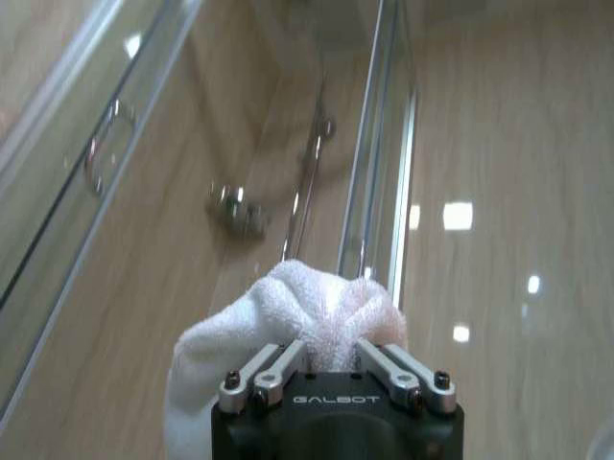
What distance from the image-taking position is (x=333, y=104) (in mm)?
1484

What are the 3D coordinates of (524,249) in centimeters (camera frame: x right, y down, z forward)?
(69.1, 3.7, 100.1)

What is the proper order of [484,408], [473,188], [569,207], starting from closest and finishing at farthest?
[484,408] < [569,207] < [473,188]

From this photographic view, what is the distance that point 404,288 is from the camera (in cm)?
108.5

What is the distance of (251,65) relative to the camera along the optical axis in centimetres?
162.4

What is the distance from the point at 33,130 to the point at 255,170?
2.861 ft

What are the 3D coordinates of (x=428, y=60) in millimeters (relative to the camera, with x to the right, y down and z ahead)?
(504, -554, 1325)

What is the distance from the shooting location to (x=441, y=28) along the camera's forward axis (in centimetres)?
141.7

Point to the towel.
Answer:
(307, 321)

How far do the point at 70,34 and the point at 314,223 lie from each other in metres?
0.941

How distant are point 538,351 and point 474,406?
21.3 centimetres

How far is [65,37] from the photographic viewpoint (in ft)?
3.099

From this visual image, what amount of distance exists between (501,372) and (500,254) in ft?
0.964

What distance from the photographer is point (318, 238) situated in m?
1.306

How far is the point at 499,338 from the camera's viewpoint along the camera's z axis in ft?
3.041

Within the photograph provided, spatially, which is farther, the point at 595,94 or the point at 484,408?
the point at 595,94

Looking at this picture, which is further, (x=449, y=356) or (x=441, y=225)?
(x=441, y=225)

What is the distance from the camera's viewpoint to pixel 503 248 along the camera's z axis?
103.2cm
